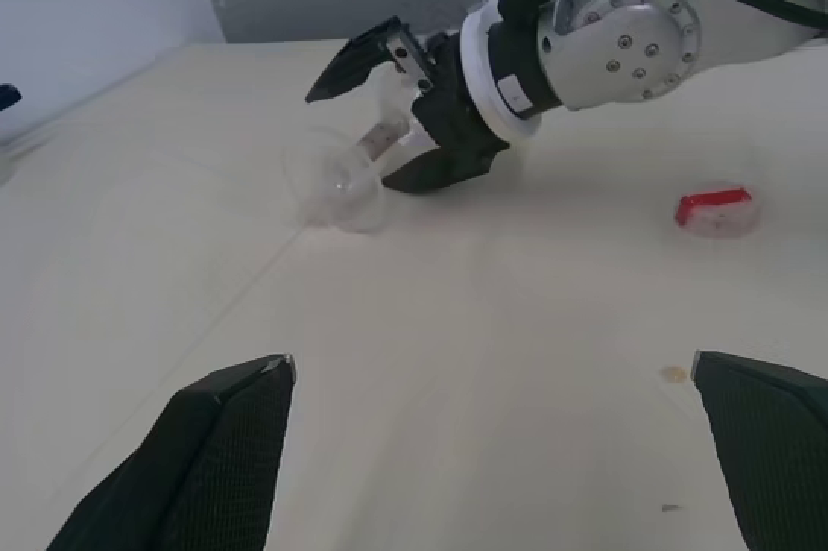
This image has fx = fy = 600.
Prompt: the red cap how wide
(Unit: m)
Response: 0.024 metres

Prompt: Need depth of the red cap from the camera.
Options: 0.482 metres | 0.285 metres
Response: 0.285 metres

